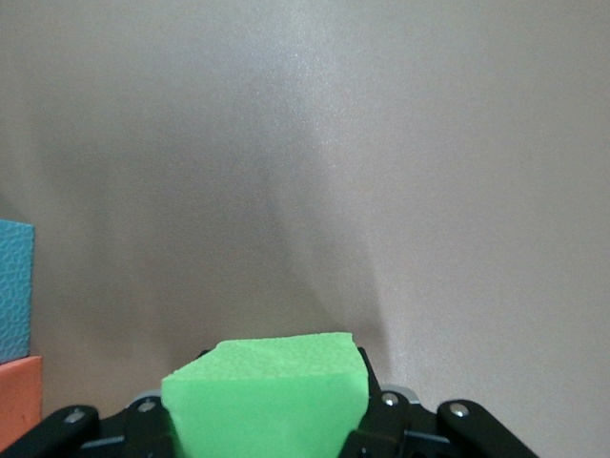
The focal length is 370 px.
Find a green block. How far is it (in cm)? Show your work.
Position in the image: (282, 396)
Endpoints: (162, 395), (367, 395)
Size in pixels = 367 − 162 = 205 px
Actual size ≈ 5.7 cm
Distance from the camera = focal length × actual size / size in pixels = 370 × 5.7 / 205 = 10.3 cm
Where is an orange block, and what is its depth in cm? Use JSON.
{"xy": [22, 374], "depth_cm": 15.3}
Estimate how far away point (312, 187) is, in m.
0.18
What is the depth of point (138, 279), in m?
0.17
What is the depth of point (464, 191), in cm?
17.9
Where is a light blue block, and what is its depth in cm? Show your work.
Position in the image: (15, 234)
Endpoints: (17, 222), (17, 358)
Size in pixels = 358 − 222 = 136 px
Actual size ≈ 5.9 cm
Distance from the camera = focal length × actual size / size in pixels = 370 × 5.9 / 136 = 16.1 cm
